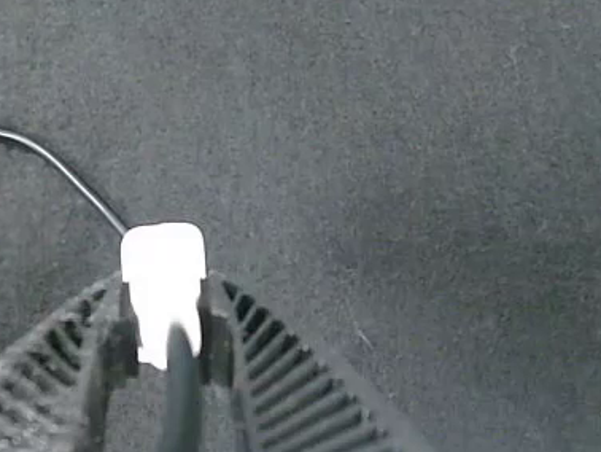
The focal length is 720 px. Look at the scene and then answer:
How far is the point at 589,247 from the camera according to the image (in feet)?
0.671

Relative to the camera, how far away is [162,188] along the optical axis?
21.2cm

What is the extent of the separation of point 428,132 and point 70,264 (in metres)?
0.111

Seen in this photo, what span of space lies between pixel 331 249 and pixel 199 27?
0.081 metres

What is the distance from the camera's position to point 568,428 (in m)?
0.195

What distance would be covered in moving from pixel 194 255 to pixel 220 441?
0.257ft

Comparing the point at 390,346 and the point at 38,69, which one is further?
the point at 38,69

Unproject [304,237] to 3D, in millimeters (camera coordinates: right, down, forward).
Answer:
(1, 3, 207)

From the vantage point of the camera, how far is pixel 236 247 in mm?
207

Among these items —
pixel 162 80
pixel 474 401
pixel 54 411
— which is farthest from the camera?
pixel 162 80

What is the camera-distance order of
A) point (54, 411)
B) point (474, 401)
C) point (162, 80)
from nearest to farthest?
1. point (54, 411)
2. point (474, 401)
3. point (162, 80)

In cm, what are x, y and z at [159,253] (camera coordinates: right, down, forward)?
(-2.6, 0.5, 13.2)

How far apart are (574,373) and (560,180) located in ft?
0.169

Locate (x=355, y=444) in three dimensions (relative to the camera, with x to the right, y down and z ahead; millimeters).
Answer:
(7, 27, 93)

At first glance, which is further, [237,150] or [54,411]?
[237,150]

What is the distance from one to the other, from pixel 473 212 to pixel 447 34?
5.5 cm

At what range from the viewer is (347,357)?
200mm

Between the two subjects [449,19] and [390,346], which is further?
[449,19]

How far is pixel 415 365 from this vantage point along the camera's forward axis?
7.84 inches

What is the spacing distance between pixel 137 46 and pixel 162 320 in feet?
0.398

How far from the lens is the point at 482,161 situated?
21.1 cm

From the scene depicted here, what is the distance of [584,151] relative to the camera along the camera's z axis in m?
0.210

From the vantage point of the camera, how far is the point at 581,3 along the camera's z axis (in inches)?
8.66
